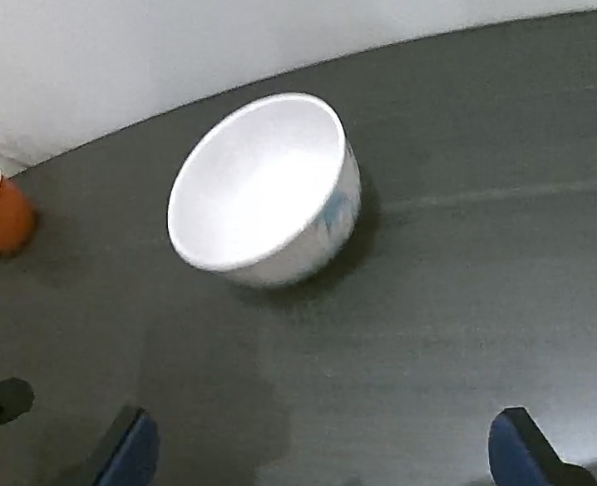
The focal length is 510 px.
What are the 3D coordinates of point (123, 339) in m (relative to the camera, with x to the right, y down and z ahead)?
(-0.131, 0.070, 0.365)

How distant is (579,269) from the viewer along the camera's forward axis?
0.224 m

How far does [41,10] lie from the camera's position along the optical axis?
39.3 centimetres

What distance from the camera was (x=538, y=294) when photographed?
22.9 centimetres

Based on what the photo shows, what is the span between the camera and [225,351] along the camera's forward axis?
31.0 cm

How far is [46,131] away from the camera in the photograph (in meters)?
0.556

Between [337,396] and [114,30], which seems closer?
[337,396]

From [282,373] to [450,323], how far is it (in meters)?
0.097

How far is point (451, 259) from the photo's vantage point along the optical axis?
26.4 centimetres

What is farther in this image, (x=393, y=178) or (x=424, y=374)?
(x=393, y=178)

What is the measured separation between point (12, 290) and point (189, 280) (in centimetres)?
27.9

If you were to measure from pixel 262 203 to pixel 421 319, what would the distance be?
0.130 m

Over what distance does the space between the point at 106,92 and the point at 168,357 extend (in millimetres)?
295

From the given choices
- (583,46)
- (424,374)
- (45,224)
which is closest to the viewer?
(424,374)

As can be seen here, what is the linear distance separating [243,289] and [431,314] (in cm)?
12.6

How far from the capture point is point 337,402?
25.6 cm

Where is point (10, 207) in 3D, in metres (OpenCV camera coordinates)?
(-0.315, -0.043, 0.504)

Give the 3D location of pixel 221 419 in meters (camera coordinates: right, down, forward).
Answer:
(-0.046, 0.102, 0.287)

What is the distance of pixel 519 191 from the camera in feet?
0.859

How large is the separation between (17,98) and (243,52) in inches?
11.35

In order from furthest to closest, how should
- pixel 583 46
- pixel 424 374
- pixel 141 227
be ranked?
pixel 141 227 > pixel 583 46 > pixel 424 374

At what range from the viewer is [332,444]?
24.6 cm
